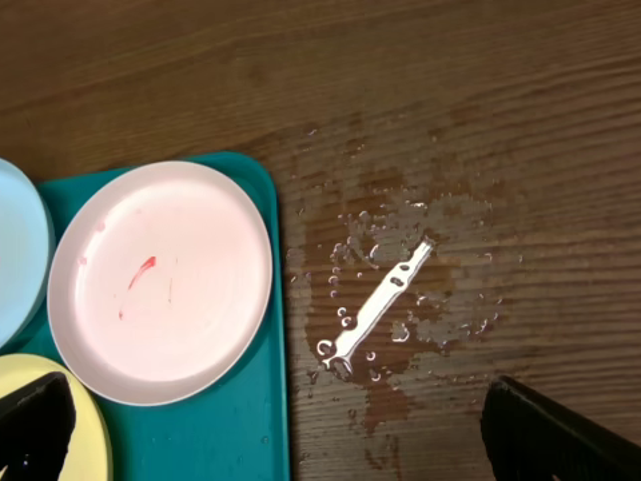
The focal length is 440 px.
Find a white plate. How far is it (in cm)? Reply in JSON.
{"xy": [162, 269], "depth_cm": 34.5}
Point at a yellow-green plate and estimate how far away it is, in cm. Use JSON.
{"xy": [2, 374], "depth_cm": 34.4}
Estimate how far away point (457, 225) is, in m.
0.305
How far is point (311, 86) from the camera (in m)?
0.366
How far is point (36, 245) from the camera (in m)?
0.369
